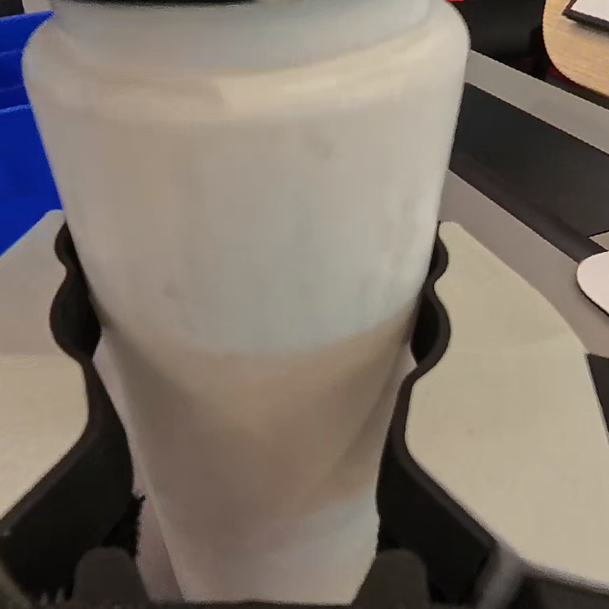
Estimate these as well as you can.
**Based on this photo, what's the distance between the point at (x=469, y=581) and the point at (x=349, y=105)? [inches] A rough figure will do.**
2

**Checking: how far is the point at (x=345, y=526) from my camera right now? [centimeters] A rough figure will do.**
13

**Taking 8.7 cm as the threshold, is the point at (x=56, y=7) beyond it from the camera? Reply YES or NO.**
NO

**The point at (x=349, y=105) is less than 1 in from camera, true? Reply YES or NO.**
NO

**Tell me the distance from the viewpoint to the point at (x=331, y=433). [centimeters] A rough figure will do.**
11

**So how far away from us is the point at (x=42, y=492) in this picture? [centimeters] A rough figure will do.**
6

